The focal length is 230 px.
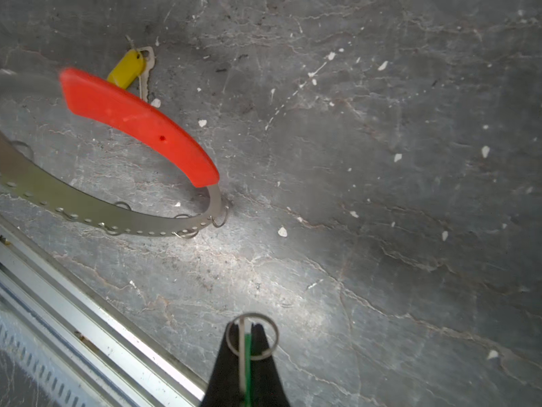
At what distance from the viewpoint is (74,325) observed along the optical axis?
22.8 centimetres

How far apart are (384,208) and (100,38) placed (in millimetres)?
298

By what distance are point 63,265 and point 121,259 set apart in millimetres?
79

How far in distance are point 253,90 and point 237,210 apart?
9.4cm

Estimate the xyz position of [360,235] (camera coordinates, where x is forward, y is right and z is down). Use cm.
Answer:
(18.0, 6.6, 2.2)

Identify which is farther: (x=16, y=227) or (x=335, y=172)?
(x=16, y=227)

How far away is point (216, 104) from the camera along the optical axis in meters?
0.193

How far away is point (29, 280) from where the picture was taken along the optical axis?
23.7 centimetres

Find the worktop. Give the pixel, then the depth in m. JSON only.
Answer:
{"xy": [394, 211], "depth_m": 0.176}

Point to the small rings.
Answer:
[221,219]

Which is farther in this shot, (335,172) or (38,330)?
(38,330)

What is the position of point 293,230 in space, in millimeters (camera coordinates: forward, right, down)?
(187, 17, 21)

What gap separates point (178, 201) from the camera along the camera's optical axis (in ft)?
0.664

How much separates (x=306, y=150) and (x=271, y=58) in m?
0.075

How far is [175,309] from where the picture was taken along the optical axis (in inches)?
8.14

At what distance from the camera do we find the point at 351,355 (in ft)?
0.604

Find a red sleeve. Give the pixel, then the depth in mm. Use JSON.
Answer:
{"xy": [140, 122], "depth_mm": 96}

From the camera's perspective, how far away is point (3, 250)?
242 mm

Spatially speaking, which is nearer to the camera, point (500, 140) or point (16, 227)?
point (500, 140)

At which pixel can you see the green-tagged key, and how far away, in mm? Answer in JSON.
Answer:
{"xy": [248, 348], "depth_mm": 73}

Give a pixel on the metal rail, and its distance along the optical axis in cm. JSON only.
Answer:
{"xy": [77, 309], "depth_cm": 22.7}

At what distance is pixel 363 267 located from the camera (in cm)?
18.0
